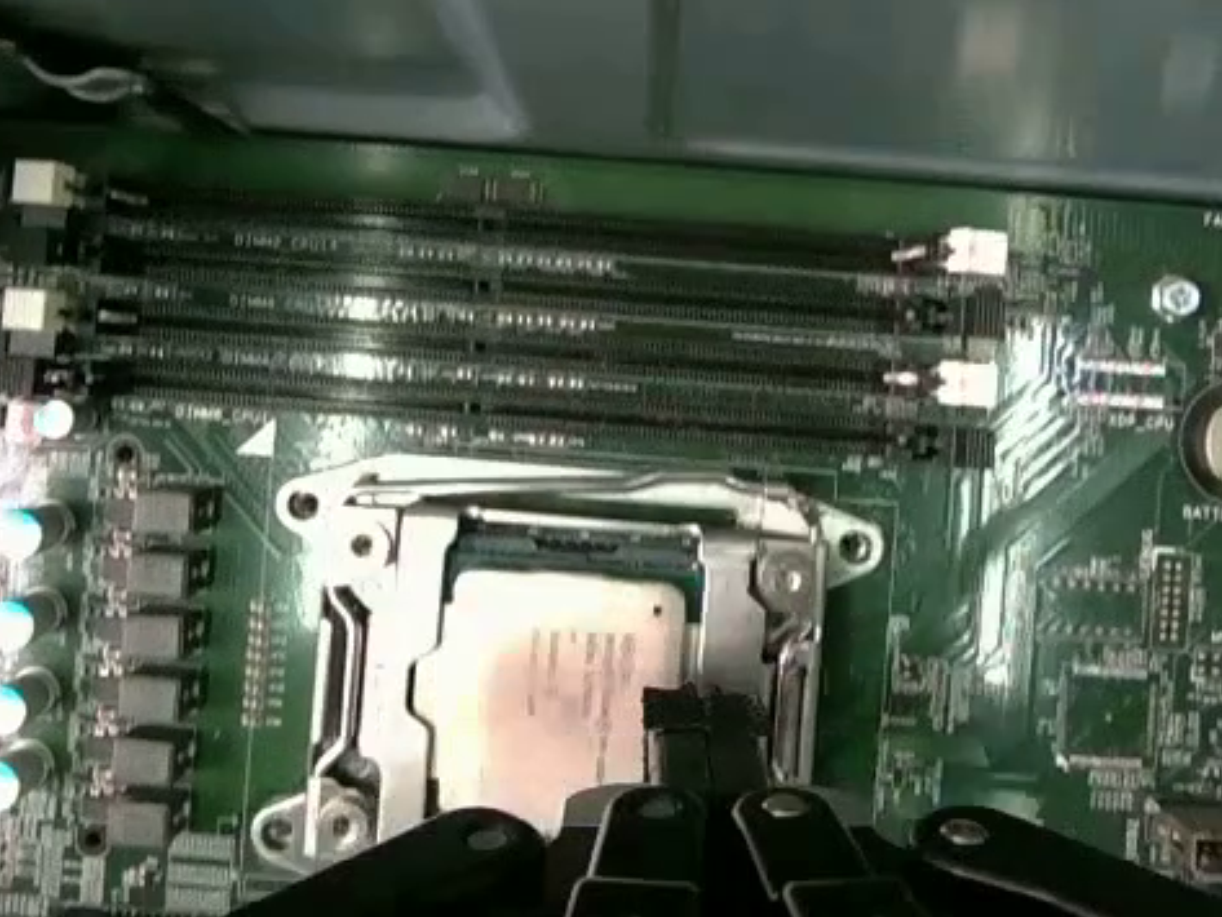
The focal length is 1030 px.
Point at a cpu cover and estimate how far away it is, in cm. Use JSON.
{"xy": [592, 525], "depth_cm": 17.1}
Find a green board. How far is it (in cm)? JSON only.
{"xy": [1060, 585], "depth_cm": 17.4}
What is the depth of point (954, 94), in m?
0.131
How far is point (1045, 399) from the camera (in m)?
0.174
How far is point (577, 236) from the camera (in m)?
0.174
